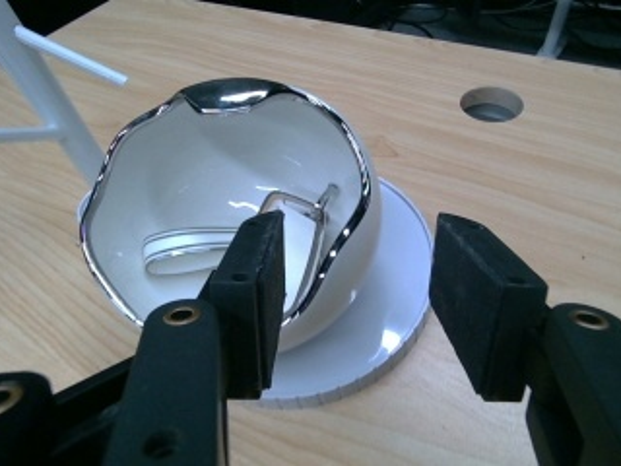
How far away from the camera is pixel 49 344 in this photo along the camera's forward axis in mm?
259

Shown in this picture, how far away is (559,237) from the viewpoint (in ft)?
0.835

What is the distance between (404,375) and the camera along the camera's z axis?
216mm

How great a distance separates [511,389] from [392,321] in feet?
0.472

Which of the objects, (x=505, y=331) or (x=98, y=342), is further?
(x=98, y=342)

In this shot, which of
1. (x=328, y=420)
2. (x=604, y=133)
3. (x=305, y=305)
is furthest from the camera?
(x=604, y=133)

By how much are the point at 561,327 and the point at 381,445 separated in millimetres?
157

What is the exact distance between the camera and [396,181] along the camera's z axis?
11.92 inches

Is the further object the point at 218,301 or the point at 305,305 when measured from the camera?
the point at 305,305

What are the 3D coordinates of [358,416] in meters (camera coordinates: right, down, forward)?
(0.024, 0.090, 0.207)

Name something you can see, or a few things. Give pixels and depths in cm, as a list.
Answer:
- bowl (206, 166): 23.7 cm

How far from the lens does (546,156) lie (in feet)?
0.978

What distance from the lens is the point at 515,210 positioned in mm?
272

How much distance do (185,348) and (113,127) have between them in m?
0.388

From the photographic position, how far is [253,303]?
75 millimetres

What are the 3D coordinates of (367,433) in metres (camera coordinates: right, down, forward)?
(0.028, 0.097, 0.201)

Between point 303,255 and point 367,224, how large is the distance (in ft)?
0.182

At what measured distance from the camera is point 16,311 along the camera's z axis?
27.8 centimetres
